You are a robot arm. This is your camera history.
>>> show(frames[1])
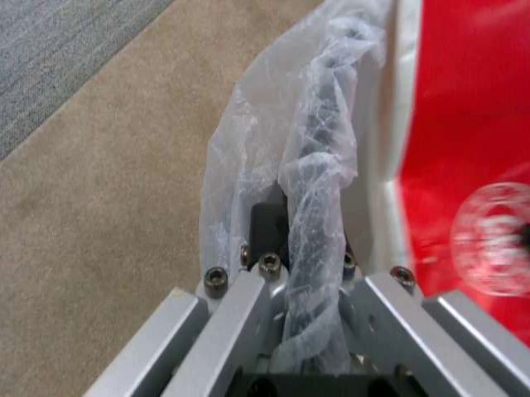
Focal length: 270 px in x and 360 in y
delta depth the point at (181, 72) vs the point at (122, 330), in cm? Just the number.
22.6

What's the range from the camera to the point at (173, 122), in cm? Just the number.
51.9

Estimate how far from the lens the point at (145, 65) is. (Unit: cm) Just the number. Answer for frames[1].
56.7

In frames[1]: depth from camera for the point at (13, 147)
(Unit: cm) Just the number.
43.4

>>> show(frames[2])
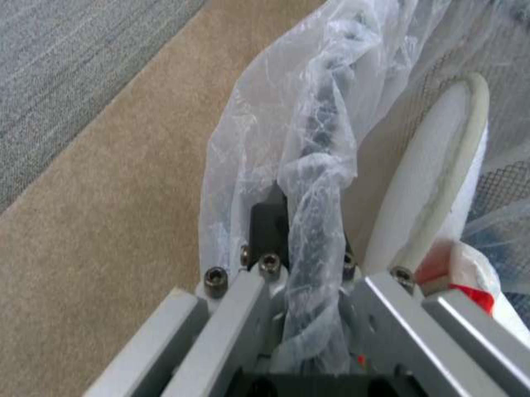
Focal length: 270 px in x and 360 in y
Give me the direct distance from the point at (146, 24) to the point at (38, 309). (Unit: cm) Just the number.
47.5

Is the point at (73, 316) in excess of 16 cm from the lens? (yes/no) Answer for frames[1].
Yes

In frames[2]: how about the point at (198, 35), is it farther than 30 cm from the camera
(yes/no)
Yes

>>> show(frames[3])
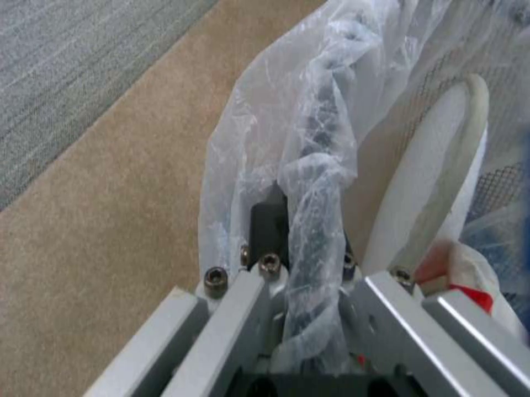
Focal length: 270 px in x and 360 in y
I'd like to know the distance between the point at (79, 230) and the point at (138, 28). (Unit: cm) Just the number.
42.0

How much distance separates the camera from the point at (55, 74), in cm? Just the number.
53.2

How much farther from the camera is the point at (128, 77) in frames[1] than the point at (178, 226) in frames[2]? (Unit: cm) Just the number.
12.8

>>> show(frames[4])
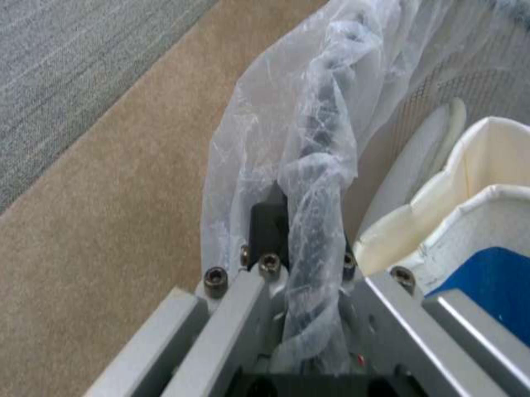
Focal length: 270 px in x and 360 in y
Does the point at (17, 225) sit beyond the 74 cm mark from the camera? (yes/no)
No

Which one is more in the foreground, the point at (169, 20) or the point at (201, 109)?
point at (201, 109)

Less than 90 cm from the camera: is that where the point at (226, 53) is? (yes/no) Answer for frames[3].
Yes

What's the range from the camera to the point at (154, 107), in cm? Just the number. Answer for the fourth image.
52.3

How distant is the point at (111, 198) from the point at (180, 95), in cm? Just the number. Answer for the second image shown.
20.1

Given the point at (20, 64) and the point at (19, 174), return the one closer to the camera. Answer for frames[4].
point at (19, 174)

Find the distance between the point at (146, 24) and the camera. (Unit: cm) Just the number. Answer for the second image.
59.5

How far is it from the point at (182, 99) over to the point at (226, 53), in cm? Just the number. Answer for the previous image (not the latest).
16.9

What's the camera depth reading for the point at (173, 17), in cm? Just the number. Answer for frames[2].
62.1

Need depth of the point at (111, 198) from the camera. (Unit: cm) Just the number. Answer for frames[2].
41.4

